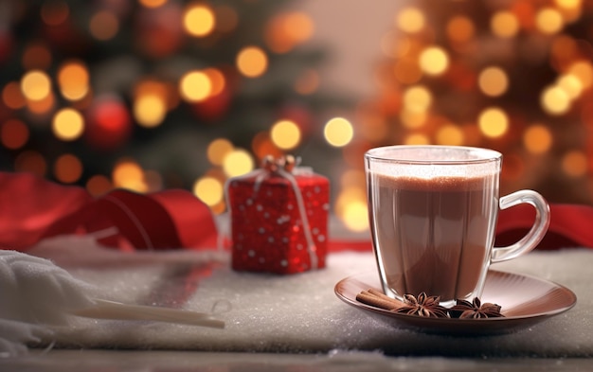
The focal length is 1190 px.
- Euclidean the brown saucer seen at column 497, row 290–the red ornament on tree seen at column 108, row 124: 941 millimeters
- the brown saucer estimated length: 146 millimeters
- which farther the red gift box vs the glass mug: the red gift box
- spatial distance the glass mug seen at column 440, row 219 to the cinnamon stick seen at column 378, row 299: 68 millimeters
- the red gift box grip opening: 74 millimeters
- the star anise pod seen at column 422, row 307 actual length: 32 millimeters
- the glass mug width estimate: 111 millimeters
